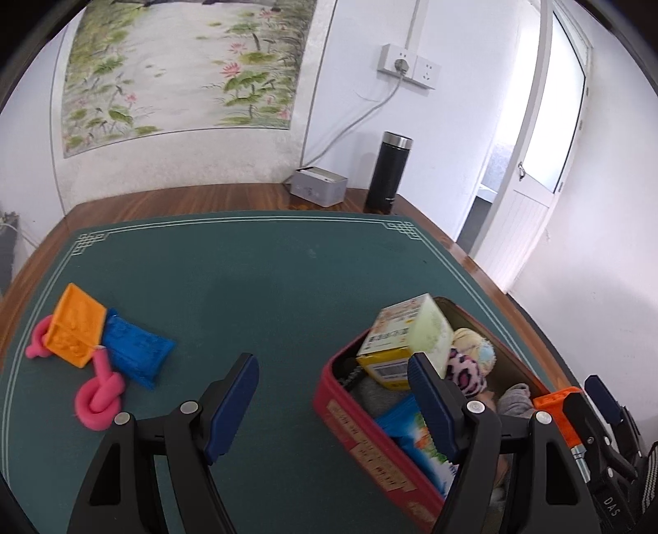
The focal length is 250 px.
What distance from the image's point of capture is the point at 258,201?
19.74 inches

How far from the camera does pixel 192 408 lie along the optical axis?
0.068 m

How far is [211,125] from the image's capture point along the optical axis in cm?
45.2

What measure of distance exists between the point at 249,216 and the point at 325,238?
0.150m

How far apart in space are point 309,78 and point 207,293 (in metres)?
0.529

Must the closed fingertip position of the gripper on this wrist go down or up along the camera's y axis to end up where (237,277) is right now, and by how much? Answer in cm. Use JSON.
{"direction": "up", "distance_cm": 4.9}

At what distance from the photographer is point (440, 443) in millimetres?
67

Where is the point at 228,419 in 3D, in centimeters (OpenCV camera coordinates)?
(-3.6, 4.5, 7.4)

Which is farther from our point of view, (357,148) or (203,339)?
(357,148)

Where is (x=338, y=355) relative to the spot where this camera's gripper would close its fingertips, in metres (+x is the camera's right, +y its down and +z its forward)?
(0.004, 0.013, 0.048)

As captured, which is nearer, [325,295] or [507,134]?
[325,295]

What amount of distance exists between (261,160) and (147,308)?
469 mm

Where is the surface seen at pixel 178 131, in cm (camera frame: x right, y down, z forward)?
(-36.4, -37.3, 42.7)

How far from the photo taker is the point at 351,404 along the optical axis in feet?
0.508

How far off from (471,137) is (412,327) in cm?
84.7

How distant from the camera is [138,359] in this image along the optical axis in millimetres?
168

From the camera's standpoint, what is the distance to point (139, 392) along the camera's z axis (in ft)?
0.547

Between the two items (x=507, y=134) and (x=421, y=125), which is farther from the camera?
(x=507, y=134)

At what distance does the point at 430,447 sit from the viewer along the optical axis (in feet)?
0.412

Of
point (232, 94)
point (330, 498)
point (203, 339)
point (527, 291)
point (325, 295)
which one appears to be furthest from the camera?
point (527, 291)

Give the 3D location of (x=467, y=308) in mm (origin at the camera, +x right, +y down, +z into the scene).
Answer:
(212, 30, 357)

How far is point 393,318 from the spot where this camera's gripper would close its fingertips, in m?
0.062

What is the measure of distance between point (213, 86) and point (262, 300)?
51.8 centimetres

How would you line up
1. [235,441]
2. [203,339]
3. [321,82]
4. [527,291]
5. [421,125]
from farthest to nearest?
1. [527,291]
2. [421,125]
3. [321,82]
4. [203,339]
5. [235,441]

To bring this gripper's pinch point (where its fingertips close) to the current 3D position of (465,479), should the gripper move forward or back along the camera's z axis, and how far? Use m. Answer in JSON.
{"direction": "back", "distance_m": 0.088}

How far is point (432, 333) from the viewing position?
156mm

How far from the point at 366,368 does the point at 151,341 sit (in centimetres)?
19.3
